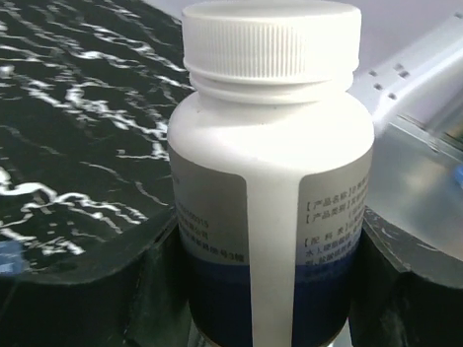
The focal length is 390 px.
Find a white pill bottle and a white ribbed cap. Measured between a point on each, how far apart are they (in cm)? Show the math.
White pill bottle: pixel (270, 140), depth ≈ 7.6 cm
White ribbed cap: pixel (244, 41), depth ≈ 7.0 cm
Difference across the image ≈ 1.8 cm
Depth difference = 7.6 - 7.0 = 0.6 cm
Straight-line distance = √(difference across the image² + depth difference²) = √(1.8² + 0.6²) = 1.9 cm
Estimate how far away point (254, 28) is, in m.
0.069
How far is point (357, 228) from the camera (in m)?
0.097
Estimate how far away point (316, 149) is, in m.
0.077
